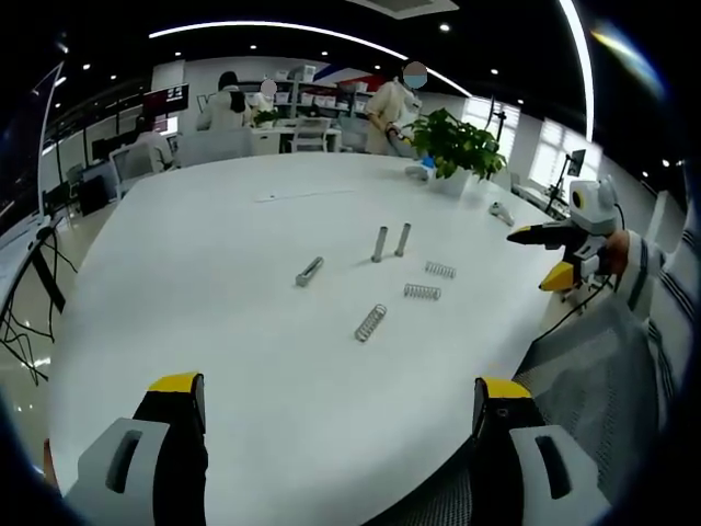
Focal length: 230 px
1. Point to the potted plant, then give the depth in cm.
(455, 144), 66.2 cm
